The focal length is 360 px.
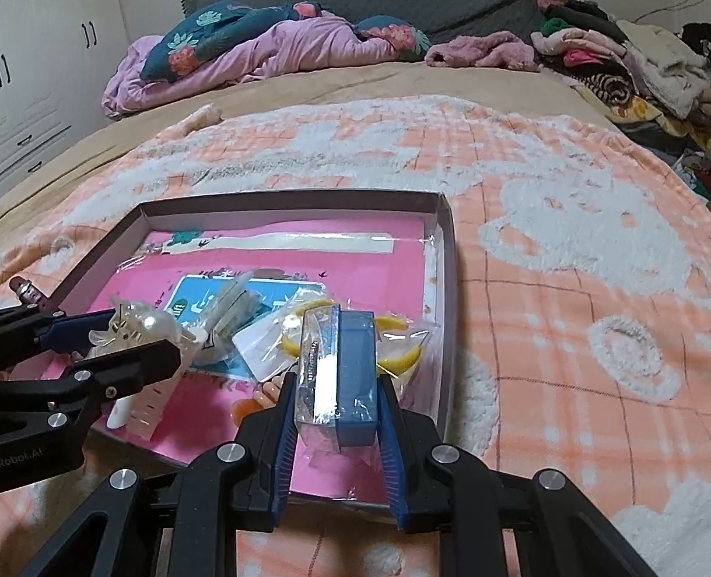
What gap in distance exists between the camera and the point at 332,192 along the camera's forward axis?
285 mm

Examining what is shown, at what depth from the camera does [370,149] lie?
17.73 inches

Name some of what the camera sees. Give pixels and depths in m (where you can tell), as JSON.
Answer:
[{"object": "pink booklet", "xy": [200, 398], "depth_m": 0.186}, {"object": "yellow rings", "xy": [396, 362]}, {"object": "shallow box", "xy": [448, 275], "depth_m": 0.210}, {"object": "blue box", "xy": [355, 375], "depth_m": 0.108}]

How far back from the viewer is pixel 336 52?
1.165 metres

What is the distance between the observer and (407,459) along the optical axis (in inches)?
2.89

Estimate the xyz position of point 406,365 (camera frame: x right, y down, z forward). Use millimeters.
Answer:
(23, 35, 161)

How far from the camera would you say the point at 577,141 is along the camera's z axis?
1.481ft

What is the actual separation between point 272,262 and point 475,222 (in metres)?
0.174

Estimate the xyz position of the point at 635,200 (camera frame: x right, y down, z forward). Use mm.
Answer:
(329, -105, 314)

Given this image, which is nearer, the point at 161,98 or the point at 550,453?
the point at 550,453

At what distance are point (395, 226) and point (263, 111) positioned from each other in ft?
2.067

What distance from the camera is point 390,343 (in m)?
0.170

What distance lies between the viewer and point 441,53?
3.427 feet

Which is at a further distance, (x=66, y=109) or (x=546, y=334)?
(x=66, y=109)

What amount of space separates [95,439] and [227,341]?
11.3 cm

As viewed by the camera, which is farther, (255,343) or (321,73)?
(321,73)

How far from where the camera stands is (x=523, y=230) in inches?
11.14

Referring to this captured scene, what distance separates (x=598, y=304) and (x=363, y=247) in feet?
0.603
